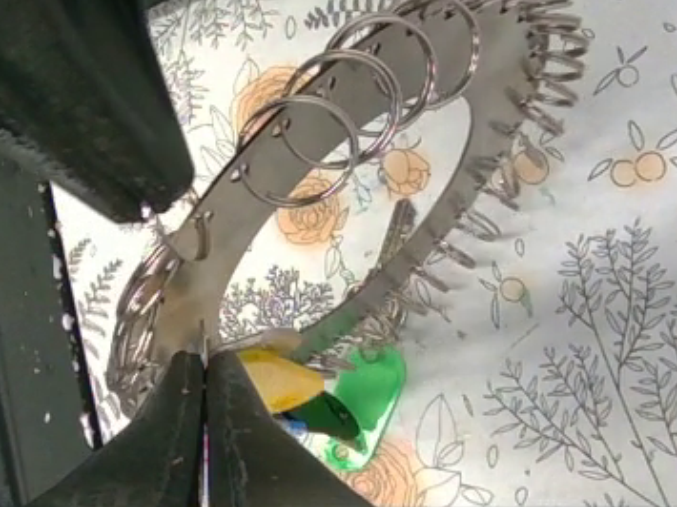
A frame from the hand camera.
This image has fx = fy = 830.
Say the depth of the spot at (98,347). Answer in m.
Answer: Approximately 0.345 metres.
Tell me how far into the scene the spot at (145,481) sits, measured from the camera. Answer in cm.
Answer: The camera is 8.4 centimetres from the spot at (145,481).
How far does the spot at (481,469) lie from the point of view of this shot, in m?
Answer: Roughly 0.292 metres from the viewpoint.
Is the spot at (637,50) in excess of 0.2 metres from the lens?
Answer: Yes
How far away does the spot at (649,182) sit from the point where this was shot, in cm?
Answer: The spot at (649,182) sits about 28.6 centimetres away.
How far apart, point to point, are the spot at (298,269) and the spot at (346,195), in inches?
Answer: Straight line: 1.3 inches.
